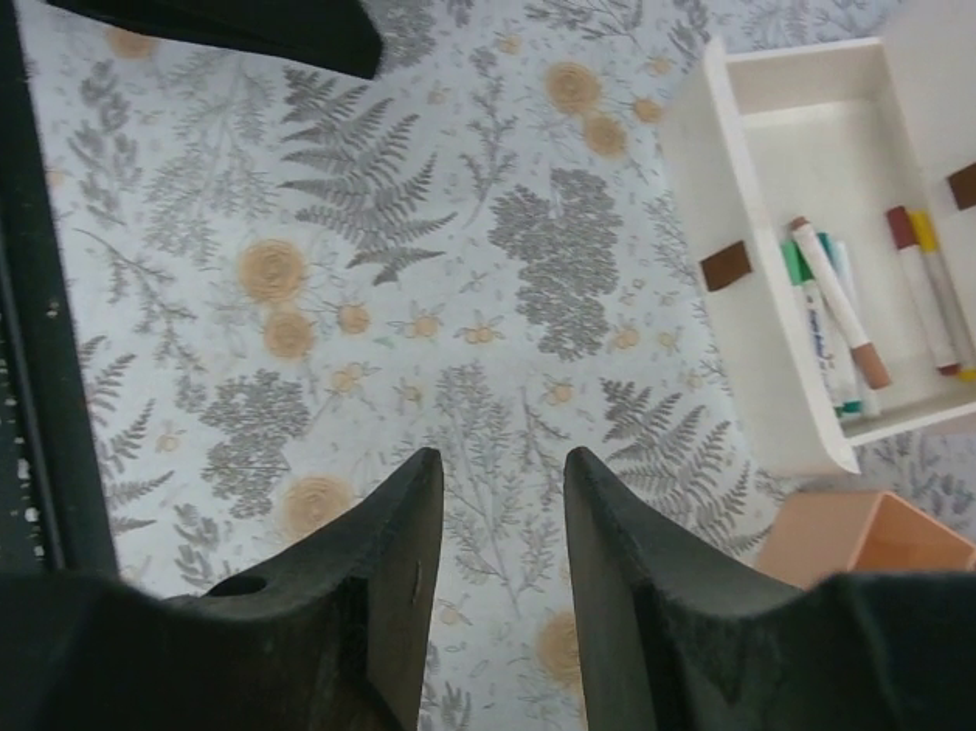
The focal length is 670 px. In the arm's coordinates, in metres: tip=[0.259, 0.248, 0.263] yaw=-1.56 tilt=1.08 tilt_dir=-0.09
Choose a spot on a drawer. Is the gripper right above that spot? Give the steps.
Drawer: pixel (835, 171)
Going straight down, the gripper lands at: (433, 496)
Gap right in the picture ≈ 0.281 m
Gap up in the picture ≈ 0.227 m
Picture right, in the arm's axes = (cos(yaw), sin(yaw)) = (cos(-1.56), sin(-1.56)) = (0.011, -1.000)
Picture up, in the arm's axes = (-sin(yaw), cos(yaw)) = (1.000, 0.011)
Move = gap right · picture right + gap up · picture up = 0.281 · (0.011, -1.000) + 0.227 · (1.000, 0.011) = (0.230, -0.279) m
New position = tip + move = (0.259, 0.248) + (0.230, -0.279) = (0.489, -0.031) m
Length of the move = √(0.230² + (-0.279)²) = 0.362 m
Lined up (within 0.02 m)? 0.362 ≥ 0.02, so no
